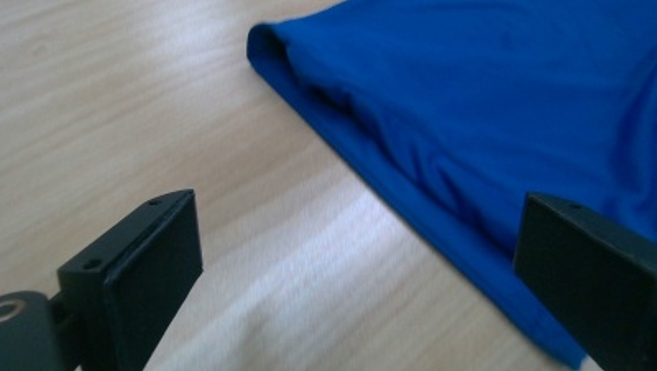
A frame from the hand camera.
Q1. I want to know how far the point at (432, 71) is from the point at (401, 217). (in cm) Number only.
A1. 9.5

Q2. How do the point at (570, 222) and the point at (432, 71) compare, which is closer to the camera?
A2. point at (570, 222)

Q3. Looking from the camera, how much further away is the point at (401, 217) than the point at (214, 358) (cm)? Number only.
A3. 2.9

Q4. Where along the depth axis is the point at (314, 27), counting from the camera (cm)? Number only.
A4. 21.6

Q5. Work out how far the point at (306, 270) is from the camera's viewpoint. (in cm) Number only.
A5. 14.3

